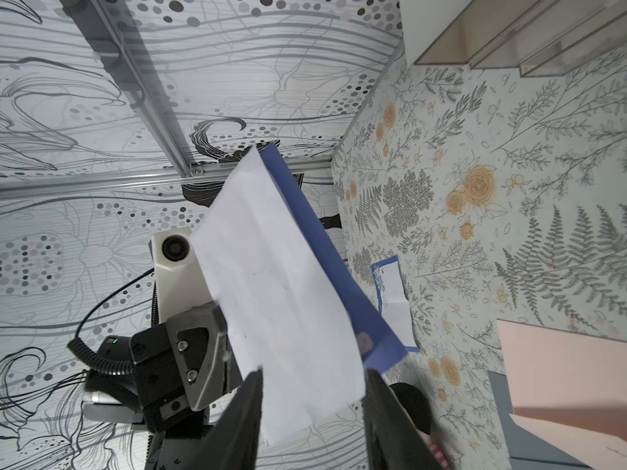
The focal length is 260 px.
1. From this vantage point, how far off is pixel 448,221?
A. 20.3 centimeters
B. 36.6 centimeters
B
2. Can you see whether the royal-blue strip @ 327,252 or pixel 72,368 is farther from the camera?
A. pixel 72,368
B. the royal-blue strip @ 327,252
A
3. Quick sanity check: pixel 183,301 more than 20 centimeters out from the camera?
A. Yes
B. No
A
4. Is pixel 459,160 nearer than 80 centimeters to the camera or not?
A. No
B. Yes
B
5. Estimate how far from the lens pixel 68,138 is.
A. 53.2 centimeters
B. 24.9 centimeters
A
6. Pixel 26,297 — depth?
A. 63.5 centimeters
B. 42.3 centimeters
A
